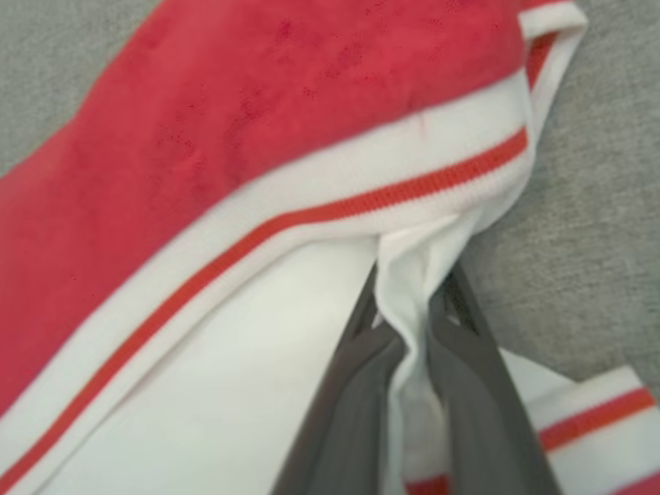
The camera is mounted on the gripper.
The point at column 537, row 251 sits 3.4 inches from the camera.
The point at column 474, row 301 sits 3.3 inches from the camera.
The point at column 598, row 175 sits 3.3 inches from the camera.
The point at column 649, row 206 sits 3.1 inches from the camera.
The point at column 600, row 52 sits 3.3 inches from the camera.
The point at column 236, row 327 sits 4.3 inches from the camera.
